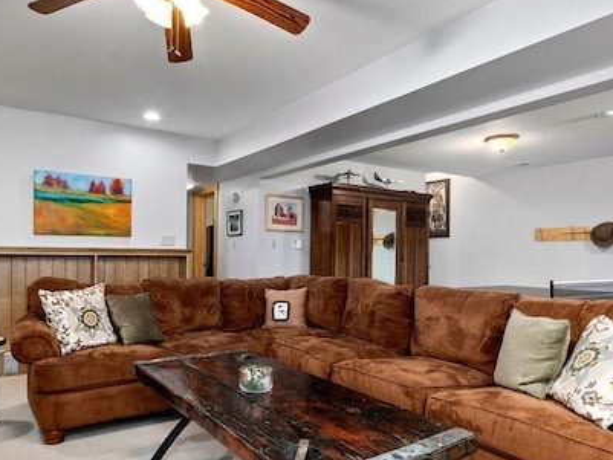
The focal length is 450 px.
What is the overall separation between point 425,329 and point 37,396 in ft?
7.80

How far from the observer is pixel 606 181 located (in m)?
5.86

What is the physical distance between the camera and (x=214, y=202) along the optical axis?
20.5ft

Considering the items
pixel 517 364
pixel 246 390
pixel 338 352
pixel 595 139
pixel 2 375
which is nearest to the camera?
pixel 246 390

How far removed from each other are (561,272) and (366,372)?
4786 millimetres

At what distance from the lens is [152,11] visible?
2040 mm

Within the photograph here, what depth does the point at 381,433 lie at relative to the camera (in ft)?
4.82

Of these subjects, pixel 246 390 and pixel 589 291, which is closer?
pixel 246 390

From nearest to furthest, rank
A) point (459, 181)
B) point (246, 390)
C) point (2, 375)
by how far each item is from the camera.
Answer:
point (246, 390) → point (2, 375) → point (459, 181)

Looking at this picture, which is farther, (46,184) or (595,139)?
(595,139)

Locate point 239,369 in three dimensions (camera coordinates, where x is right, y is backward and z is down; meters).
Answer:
(-0.35, -2.26, 0.72)

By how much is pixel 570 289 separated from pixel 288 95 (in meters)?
2.96

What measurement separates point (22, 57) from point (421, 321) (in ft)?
10.7

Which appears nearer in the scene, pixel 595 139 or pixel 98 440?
pixel 98 440

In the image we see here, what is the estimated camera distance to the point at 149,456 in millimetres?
2288

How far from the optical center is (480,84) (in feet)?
9.65

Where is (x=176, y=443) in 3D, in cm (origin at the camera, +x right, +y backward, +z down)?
(-74, -243, 121)

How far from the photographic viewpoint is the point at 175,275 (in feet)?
16.1

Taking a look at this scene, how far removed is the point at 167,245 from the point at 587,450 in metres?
4.28

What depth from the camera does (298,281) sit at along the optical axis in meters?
4.06

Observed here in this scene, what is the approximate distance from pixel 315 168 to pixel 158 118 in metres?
2.03

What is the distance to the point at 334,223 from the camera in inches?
206

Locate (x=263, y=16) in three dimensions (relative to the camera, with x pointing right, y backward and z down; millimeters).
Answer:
(-208, -2182, -994)
